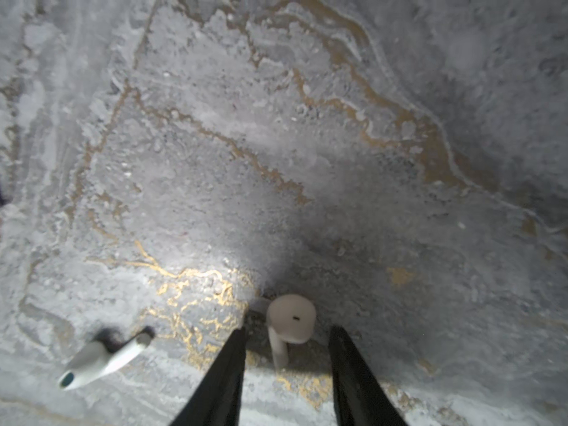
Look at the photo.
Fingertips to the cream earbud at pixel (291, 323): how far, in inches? 0.4 in
